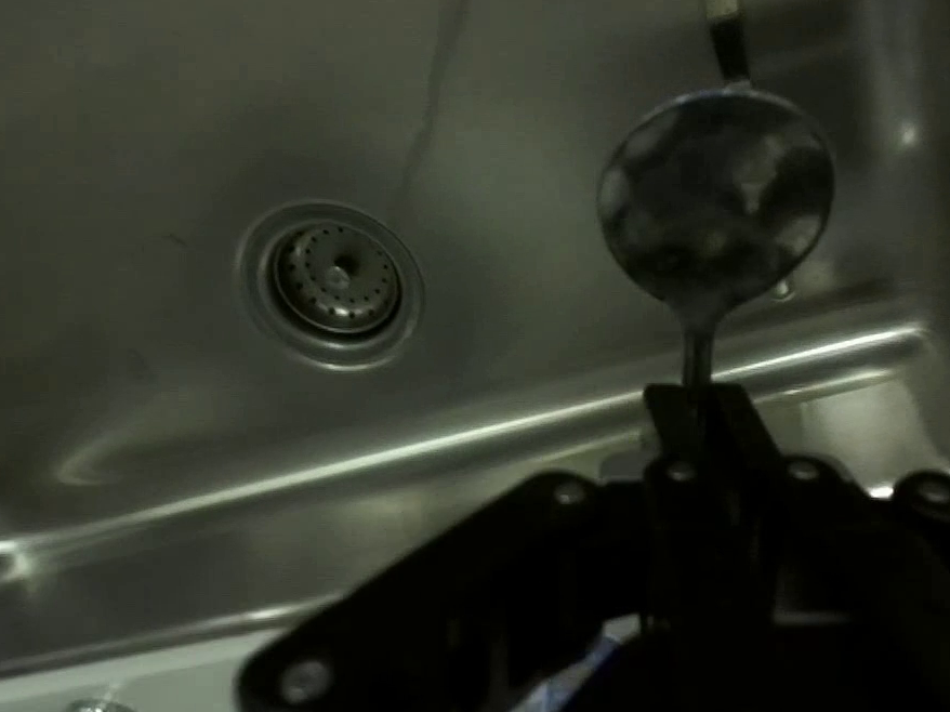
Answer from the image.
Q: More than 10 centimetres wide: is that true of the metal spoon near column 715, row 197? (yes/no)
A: no
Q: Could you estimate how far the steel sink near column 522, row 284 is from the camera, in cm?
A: 47 centimetres or so.
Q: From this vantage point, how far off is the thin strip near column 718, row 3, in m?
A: I'd say 0.38 metres.
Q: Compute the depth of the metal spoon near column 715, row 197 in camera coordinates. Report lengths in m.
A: About 0.16 metres.
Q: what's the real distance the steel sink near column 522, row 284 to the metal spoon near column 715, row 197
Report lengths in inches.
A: I'd say 13 inches.
